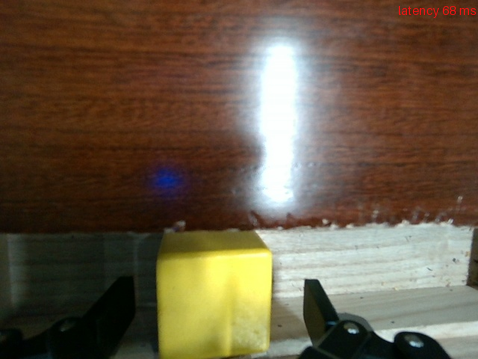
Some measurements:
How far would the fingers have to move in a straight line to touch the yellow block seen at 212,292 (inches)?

1.6 inches

